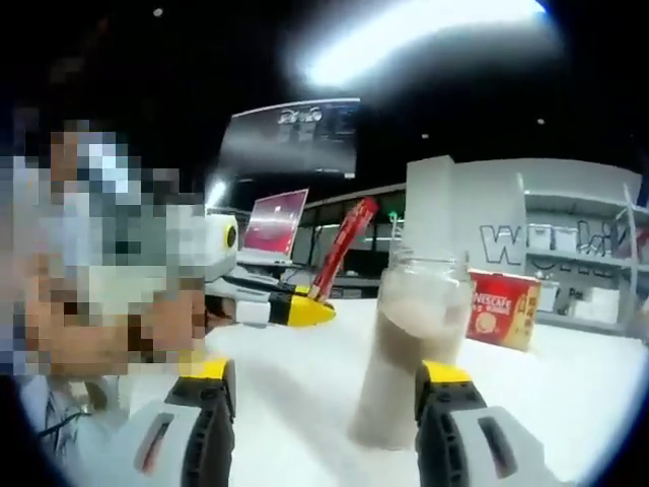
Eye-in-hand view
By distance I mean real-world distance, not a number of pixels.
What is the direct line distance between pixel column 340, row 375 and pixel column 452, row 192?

around 2.89 m

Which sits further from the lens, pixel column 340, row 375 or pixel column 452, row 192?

pixel column 452, row 192

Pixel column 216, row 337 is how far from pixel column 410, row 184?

around 3.12 m

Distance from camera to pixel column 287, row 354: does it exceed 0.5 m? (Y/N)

N

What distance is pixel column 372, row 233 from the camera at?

around 4.12 m

